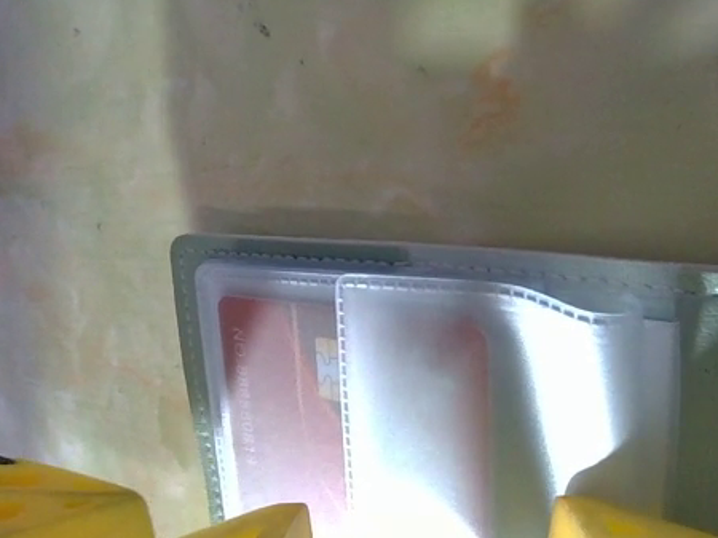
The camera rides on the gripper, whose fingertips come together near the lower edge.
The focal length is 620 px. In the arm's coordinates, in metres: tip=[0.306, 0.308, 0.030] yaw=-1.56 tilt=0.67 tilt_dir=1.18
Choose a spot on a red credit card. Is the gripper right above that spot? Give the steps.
Red credit card: pixel (281, 361)
Going straight down, the gripper lands at: (470, 500)
Error right in the picture: about -0.040 m
Error up in the picture: about 0.017 m
Picture right, in the arm's axes = (cos(yaw), sin(yaw)) = (cos(-1.56), sin(-1.56)) = (0.011, -1.000)
Picture up, in the arm's axes = (-sin(yaw), cos(yaw)) = (1.000, 0.011)
Move = error right * picture right + error up * picture up = -0.040 * (0.011, -1.000) + 0.017 * (1.000, 0.011) = (0.017, 0.040) m
Goal = tip + move = (0.306, 0.308) + (0.017, 0.040) = (0.323, 0.348) m
Length of the move = sqrt(0.017^2 + 0.040^2) = 0.043 m
Lined up (within 0.02 m)? 0.043 >= 0.02, so no
